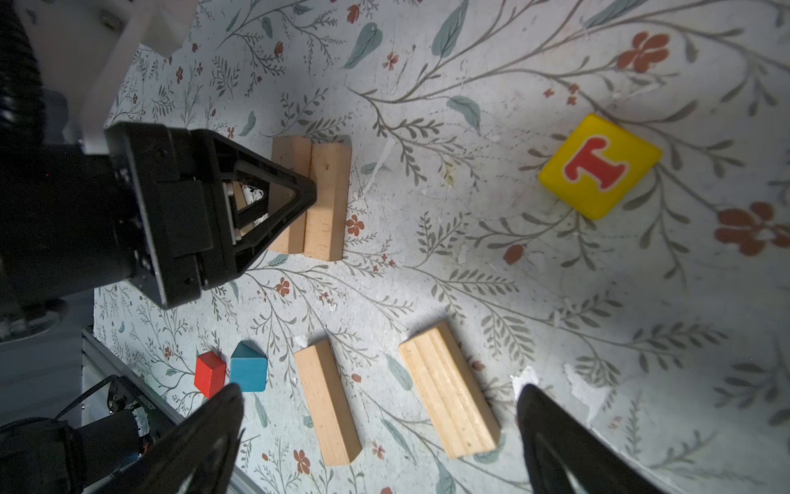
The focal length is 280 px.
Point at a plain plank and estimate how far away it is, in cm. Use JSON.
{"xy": [327, 401], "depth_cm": 19.2}
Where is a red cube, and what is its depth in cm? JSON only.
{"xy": [209, 373], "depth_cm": 26.8}
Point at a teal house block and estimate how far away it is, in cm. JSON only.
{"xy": [249, 369], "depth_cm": 24.3}
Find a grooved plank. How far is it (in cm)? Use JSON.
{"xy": [449, 393], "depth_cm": 14.7}
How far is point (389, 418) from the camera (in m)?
0.18
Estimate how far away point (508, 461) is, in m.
0.15
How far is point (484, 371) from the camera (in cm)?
15.1
